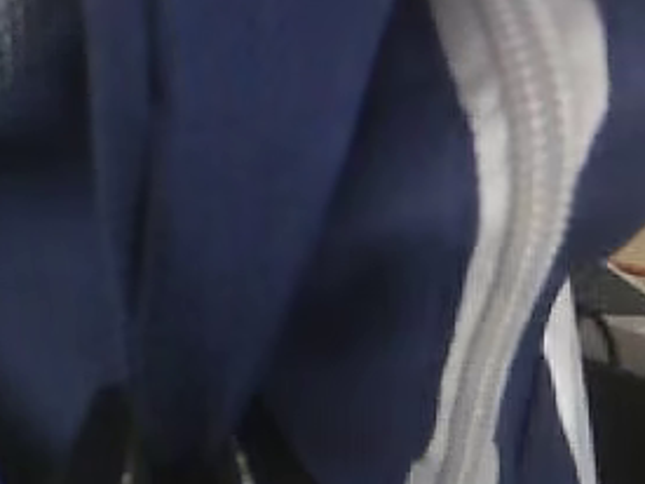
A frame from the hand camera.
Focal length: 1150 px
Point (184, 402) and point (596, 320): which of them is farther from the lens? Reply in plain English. Of point (184, 402) and point (596, 320), the one with the larger depth is point (596, 320).
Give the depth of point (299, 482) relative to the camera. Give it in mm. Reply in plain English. Point (299, 482) is at a depth of 98 millimetres.
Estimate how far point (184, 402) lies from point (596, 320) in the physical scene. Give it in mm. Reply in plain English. As the crow flies, point (596, 320) to point (184, 402) is 909 millimetres.
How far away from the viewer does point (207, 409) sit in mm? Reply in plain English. The depth at point (207, 409) is 112 millimetres.
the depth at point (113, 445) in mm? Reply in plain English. The camera sees point (113, 445) at a depth of 102 millimetres.
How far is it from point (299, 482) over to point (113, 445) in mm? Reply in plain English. The actual distance between point (299, 482) and point (113, 445) is close to 17 millimetres.
